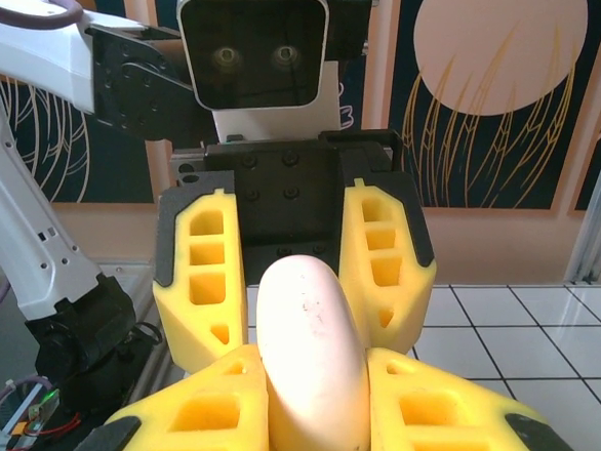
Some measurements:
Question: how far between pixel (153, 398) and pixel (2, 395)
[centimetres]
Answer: 52.9 centimetres

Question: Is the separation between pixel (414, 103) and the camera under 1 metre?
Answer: Yes

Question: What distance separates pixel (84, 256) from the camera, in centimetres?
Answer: 40.0 centimetres

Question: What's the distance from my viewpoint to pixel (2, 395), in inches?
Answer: 18.3 inches

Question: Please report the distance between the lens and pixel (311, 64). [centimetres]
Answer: 12.7 centimetres

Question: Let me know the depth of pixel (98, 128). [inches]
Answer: 25.4 inches

